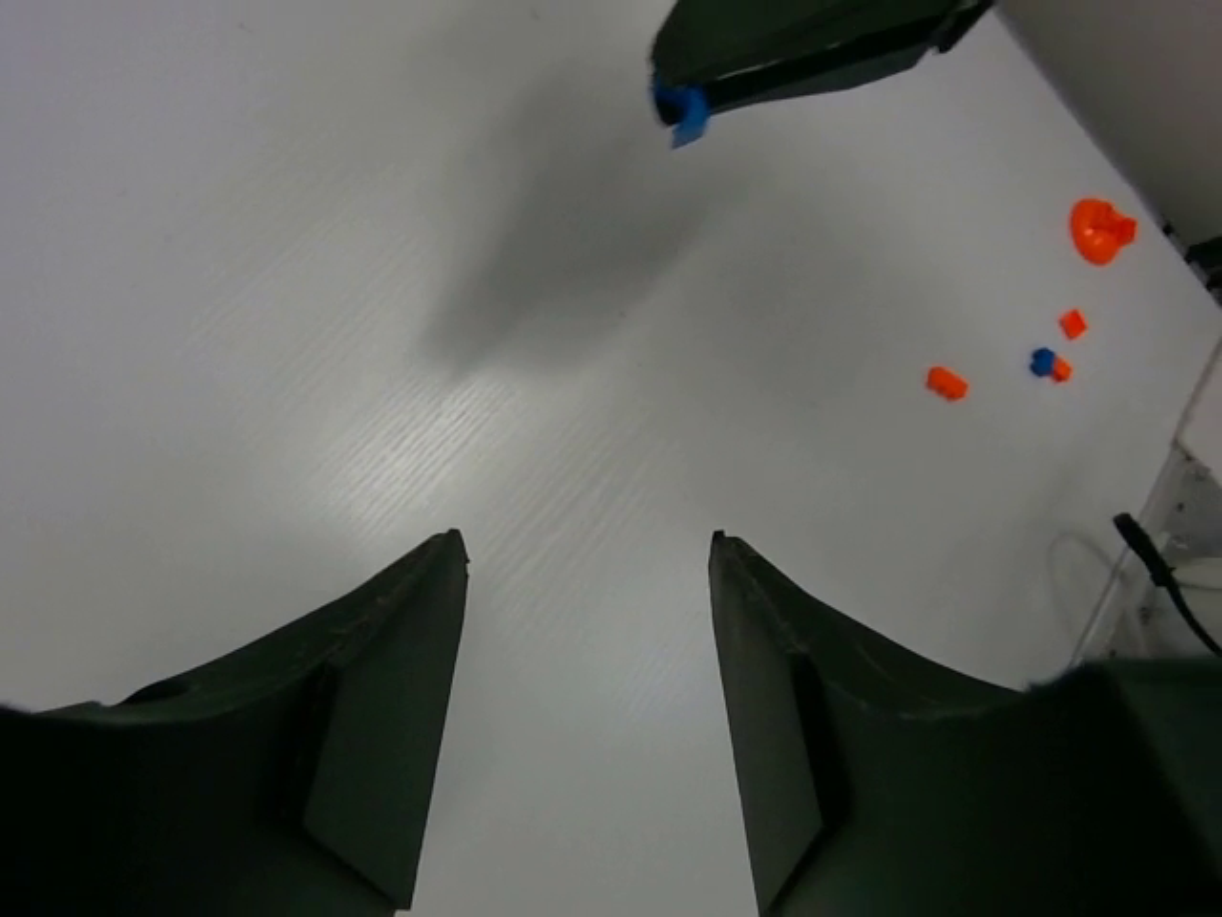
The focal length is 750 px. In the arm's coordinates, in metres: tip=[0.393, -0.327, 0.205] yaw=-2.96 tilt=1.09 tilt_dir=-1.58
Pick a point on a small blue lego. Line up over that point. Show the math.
Small blue lego: pixel (1041, 362)
Spot straight below the gripper: (449, 579)
Offset right in the picture: about 0.362 m
Offset up in the picture: about 0.136 m
Picture right, in the arm's axes = (cos(yaw), sin(yaw)) = (cos(-2.96), sin(-2.96)) = (-0.984, -0.181)
Picture up, in the arm's axes = (-sin(yaw), cos(yaw)) = (0.181, -0.984)
Move = offset right * picture right + offset up * picture up = 0.362 * (-0.984, -0.181) + 0.136 * (0.181, -0.984) = (-0.332, -0.199) m
Goal = tip + move = (0.393, -0.327) + (-0.332, -0.199) = (0.061, -0.526) m
Length of the move = sqrt((-0.332)^2 + (-0.199)^2) = 0.387 m
Lined up already (within 0.02 m)? 0.387 >= 0.02, so no
